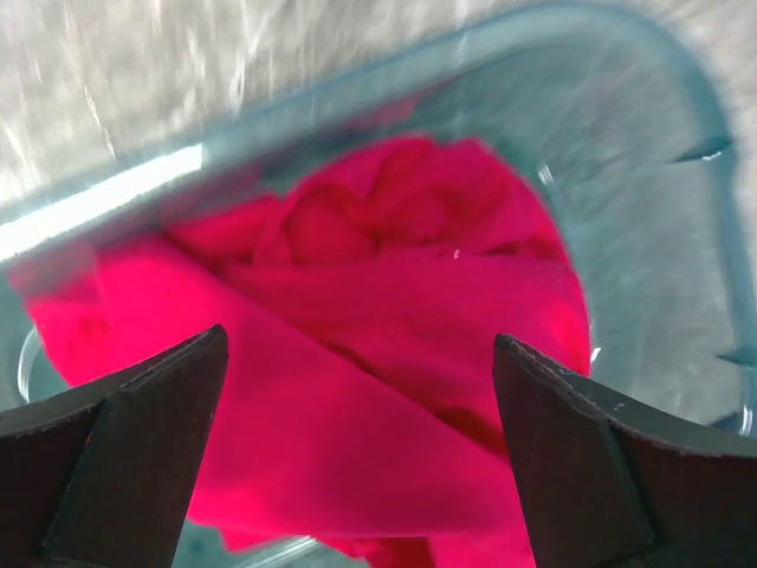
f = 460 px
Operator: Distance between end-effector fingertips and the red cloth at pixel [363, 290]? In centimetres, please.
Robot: 3.4 centimetres
